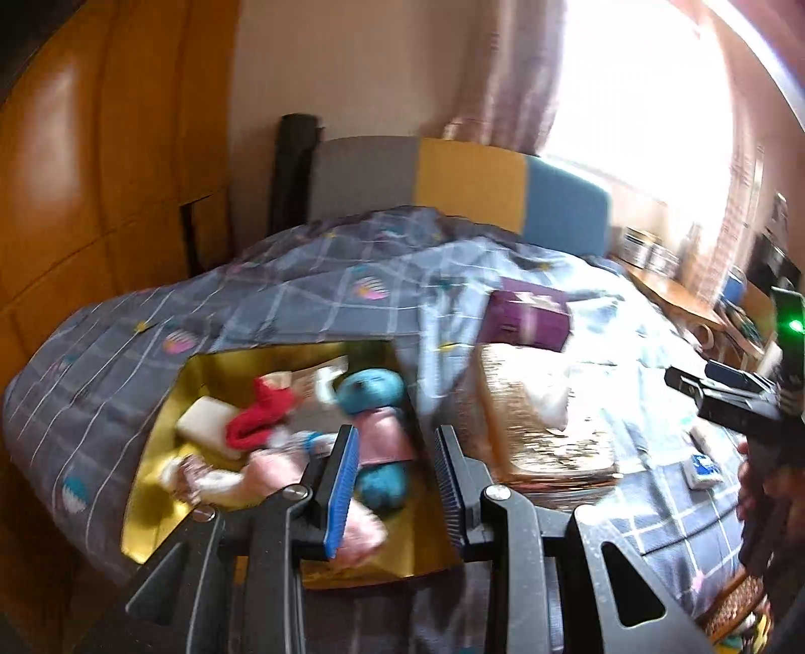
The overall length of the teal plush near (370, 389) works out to 0.07m.
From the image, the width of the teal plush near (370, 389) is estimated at 0.04m.
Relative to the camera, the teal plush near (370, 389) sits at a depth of 0.30m.
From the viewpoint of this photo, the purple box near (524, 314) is 0.31m away.
